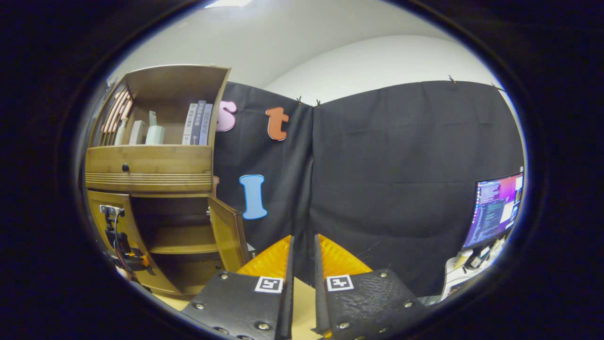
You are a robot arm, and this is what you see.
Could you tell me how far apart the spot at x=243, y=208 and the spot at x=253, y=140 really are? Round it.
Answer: approx. 20 in
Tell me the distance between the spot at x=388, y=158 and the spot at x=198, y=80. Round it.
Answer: approx. 44 in
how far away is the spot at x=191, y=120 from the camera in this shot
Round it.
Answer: approx. 21 in
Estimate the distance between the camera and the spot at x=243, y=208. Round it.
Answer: approx. 32 in
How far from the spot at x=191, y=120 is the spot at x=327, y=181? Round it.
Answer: approx. 35 in
